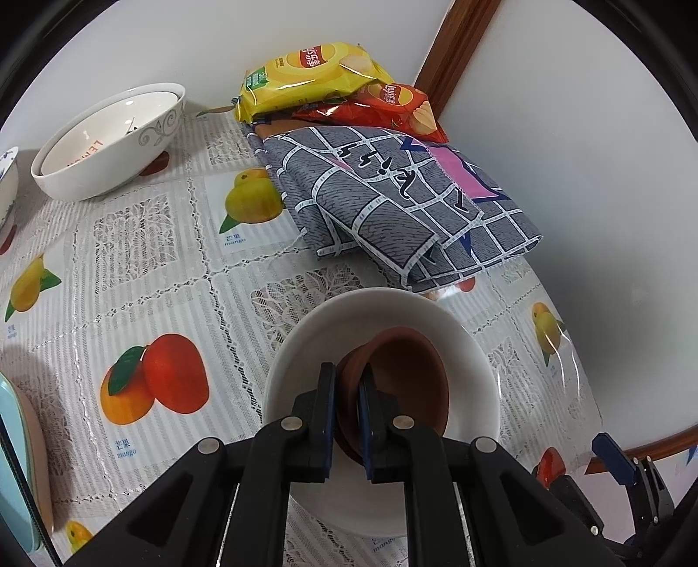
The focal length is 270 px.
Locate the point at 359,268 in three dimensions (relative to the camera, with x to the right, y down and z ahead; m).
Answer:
(0.011, -0.028, 0.207)

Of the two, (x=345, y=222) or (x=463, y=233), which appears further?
(x=463, y=233)

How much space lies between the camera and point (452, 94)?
0.387 m

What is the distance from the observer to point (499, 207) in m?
0.260

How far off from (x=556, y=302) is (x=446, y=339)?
399 millimetres

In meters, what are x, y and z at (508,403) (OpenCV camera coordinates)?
(0.144, 0.088, 0.194)

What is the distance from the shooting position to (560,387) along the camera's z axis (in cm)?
22.1

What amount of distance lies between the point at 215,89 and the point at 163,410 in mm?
408

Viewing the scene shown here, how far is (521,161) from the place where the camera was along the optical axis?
0.342 meters

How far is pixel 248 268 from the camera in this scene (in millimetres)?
186

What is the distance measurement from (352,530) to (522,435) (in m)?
0.192

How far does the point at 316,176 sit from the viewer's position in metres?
0.174

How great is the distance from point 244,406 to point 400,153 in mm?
261

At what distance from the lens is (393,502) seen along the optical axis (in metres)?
0.110

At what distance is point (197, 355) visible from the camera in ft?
0.490

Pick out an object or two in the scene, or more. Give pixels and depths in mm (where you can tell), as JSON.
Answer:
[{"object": "blue-patterned bowl", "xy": [7, 183]}, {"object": "folded grey cloth", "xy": [393, 201]}, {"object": "white bowl", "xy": [473, 362], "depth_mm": 138}]

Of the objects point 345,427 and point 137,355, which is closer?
point 345,427

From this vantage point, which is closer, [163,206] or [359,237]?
[359,237]
